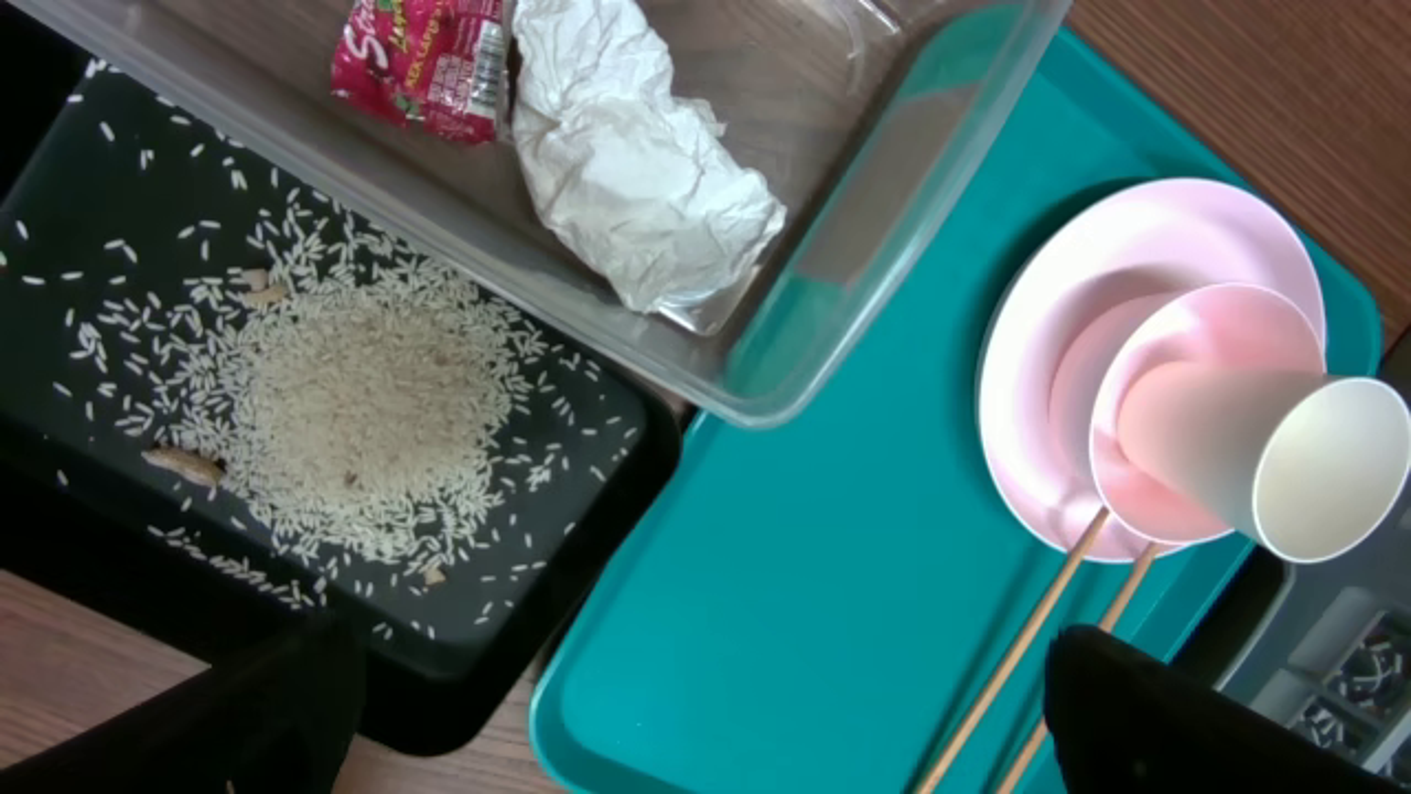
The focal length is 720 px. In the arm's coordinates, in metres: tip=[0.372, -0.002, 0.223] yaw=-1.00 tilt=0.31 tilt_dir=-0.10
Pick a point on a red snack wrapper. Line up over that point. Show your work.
Red snack wrapper: pixel (419, 58)
Where the gripper would land: (606, 366)
Offset right in the image ≈ -0.066 m
Offset up in the image ≈ 0.117 m
Image right, in the arm's axes = (cos(yaw), sin(yaw)) = (cos(-1.00), sin(-1.00)) = (0.540, -0.841)
Image up, in the arm's axes = (-sin(yaw), cos(yaw)) = (0.841, 0.540)
Move = offset right × image right + offset up × image up = -0.066 × (0.540, -0.841) + 0.117 × (0.841, 0.540) = (0.063, 0.119) m
New position = tip + move = (0.372, -0.002) + (0.063, 0.119) = (0.435, 0.117) m
Length of the move = √(0.063² + 0.119²) = 0.135 m
Lined up before moving (within 0.02 m)? 0.135 ≥ 0.02, so no
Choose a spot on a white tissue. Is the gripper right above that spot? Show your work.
White tissue: pixel (669, 217)
Where the gripper would land: (606, 366)
Offset right in the image ≈ 0.021 m
Offset up in the image ≈ 0.062 m
Image right, in the arm's axes = (cos(yaw), sin(yaw)) = (cos(-1.00), sin(-1.00)) = (0.540, -0.841)
Image up, in the arm's axes = (-sin(yaw), cos(yaw)) = (0.841, 0.540)
Move = offset right × image right + offset up × image up = 0.021 × (0.540, -0.841) + 0.062 × (0.841, 0.540) = (0.063, 0.016) m
New position = tip + move = (0.372, -0.002) + (0.063, 0.016) = (0.435, 0.014) m
Length of the move = √(0.063² + 0.016²) = 0.065 m
Lined up (within 0.02 m)? 0.065 ≥ 0.02, so no
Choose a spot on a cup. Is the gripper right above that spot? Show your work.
Cup: pixel (1275, 444)
Where the gripper would land: (606, 366)
Offset right in the image ≈ 0.245 m
Offset up in the image ≈ -0.020 m
Image right, in the arm's axes = (cos(yaw), sin(yaw)) = (cos(-1.00), sin(-1.00)) = (0.540, -0.841)
Image up, in the arm's axes = (-sin(yaw), cos(yaw)) = (0.841, 0.540)
Move = offset right × image right + offset up × image up = 0.245 × (0.540, -0.841) + (-0.020) × (0.841, 0.540) = (0.115, -0.217) m
New position = tip + move = (0.372, -0.002) + (0.115, -0.217) = (0.487, -0.219) m
Length of the move = √(0.115² + (-0.217)²) = 0.246 m
Lined up (within 0.02 m)? 0.246 ≥ 0.02, so no
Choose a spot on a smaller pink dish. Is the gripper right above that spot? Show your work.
Smaller pink dish: pixel (1226, 323)
Where the gripper would land: (606, 366)
Offset right in the image ≈ 0.285 m
Offset up in the image ≈ 0.019 m
Image right, in the arm's axes = (cos(yaw), sin(yaw)) = (cos(-1.00), sin(-1.00)) = (0.540, -0.841)
Image up, in the arm's axes = (-sin(yaw), cos(yaw)) = (0.841, 0.540)
Move = offset right × image right + offset up × image up = 0.285 × (0.540, -0.841) + 0.019 × (0.841, 0.540) = (0.170, -0.229) m
New position = tip + move = (0.372, -0.002) + (0.170, -0.229) = (0.542, -0.231) m
Length of the move = √(0.170² + (-0.229)²) = 0.285 m
Lined up (within 0.02 m)? 0.285 ≥ 0.02, so no
